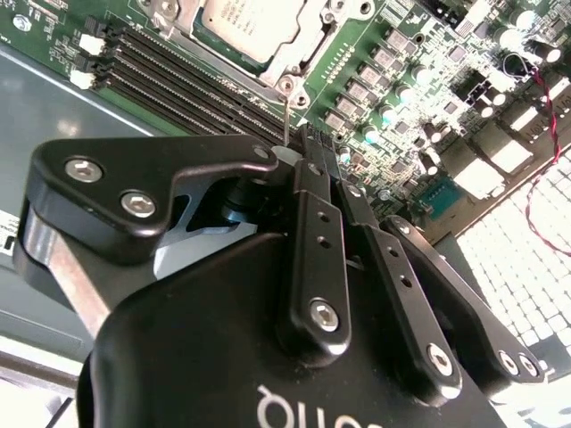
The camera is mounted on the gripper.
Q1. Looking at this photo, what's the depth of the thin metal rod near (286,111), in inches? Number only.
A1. 7.9

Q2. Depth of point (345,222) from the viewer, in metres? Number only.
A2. 0.116

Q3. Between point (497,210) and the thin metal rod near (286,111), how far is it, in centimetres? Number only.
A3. 13.1

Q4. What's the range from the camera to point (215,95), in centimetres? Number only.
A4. 20.5

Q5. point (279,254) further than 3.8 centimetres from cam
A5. yes

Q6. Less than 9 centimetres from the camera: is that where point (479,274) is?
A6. no

